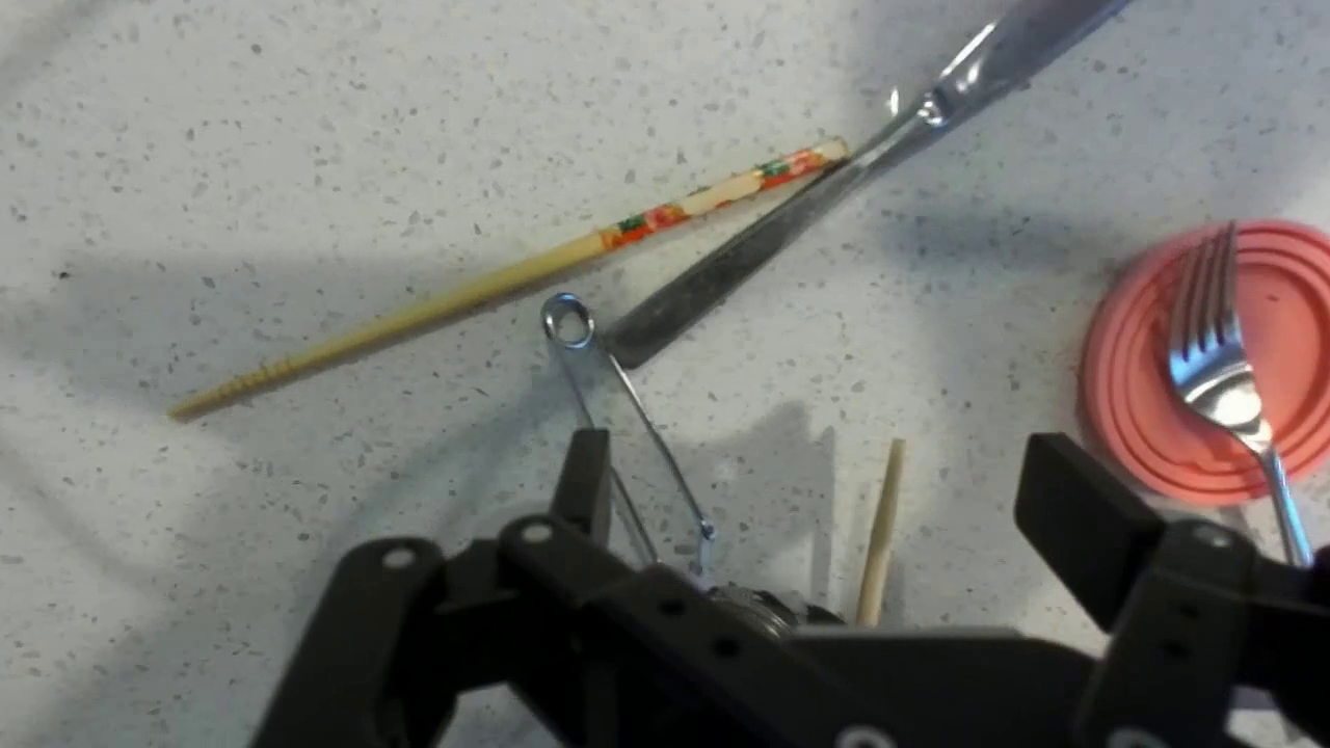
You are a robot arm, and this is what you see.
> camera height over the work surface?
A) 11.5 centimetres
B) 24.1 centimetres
B
